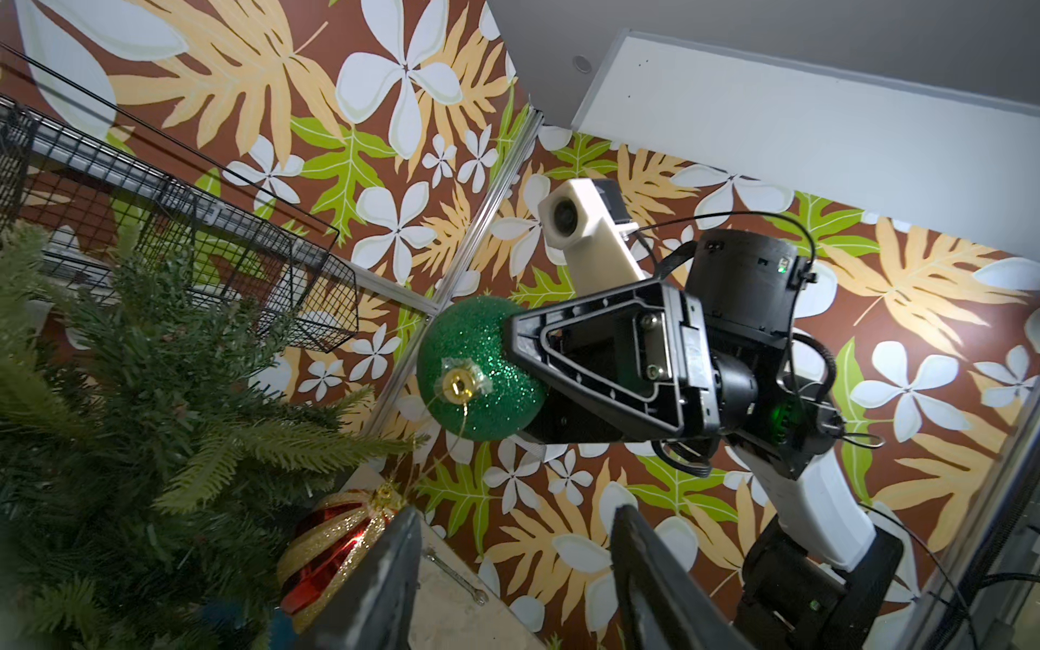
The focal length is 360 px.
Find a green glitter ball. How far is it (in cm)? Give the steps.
Pixel: (467, 355)
Opposite edges: (458, 303), (498, 439)
Span in the image = √((498 − 458)² + (439 − 303)²) = 142 px
Real span ≈ 5.2 cm
Distance from the camera = focal length × real span / span in the image = 360 × 5.2 / 142 = 13.2 cm
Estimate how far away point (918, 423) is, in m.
0.572
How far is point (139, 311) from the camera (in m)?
0.226
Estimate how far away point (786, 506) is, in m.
0.321
